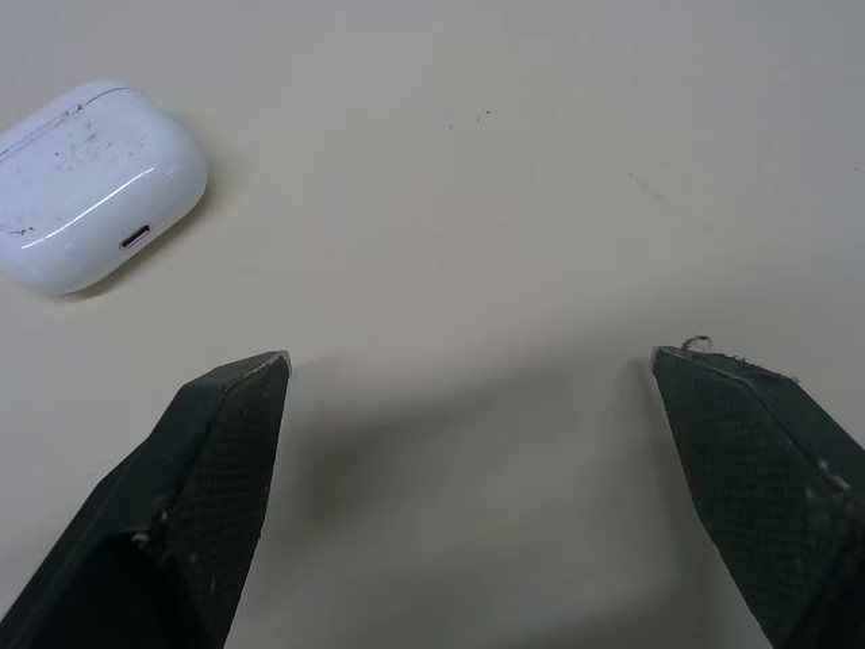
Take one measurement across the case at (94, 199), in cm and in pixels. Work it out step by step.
Physical size ~ 3.9 cm
Edges: (32, 114), (134, 254)
Apparent size = sqrt((134 - 32)**2 + (254 - 114)**2) = 173 px
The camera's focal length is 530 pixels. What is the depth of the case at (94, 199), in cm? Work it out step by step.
Distance from the camera = focal length * physical size / apparent size = 530 * 3.9 / 173 = 11.9 cm
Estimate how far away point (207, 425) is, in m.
0.067
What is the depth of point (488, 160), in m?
0.129
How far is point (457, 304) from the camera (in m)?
0.114
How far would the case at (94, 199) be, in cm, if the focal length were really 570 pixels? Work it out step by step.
Distance from the camera = focal length * physical size / apparent size = 570 * 3.9 / 173 = 12.8 cm
